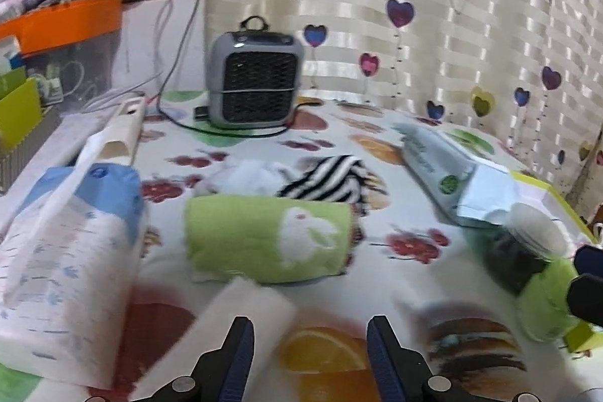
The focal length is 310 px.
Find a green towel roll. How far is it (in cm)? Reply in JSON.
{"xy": [269, 235], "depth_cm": 19.1}
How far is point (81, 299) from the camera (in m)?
0.12
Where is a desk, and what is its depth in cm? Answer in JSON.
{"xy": [410, 285], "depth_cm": 23.1}
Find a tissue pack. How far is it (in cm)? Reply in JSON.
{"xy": [58, 265], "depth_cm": 11.2}
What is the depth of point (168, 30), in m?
0.47
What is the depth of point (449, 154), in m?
0.30
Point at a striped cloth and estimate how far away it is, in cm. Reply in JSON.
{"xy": [325, 179], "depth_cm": 20.5}
